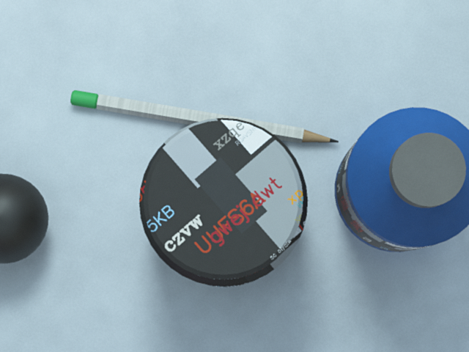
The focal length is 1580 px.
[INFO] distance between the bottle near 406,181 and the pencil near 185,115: 16 centimetres
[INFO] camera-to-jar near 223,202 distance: 67 centimetres
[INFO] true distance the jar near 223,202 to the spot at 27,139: 14 centimetres
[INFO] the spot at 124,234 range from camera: 77 centimetres
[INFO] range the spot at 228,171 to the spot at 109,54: 13 centimetres
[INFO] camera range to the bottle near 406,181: 64 centimetres
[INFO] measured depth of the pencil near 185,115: 77 centimetres
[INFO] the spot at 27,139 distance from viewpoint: 77 centimetres
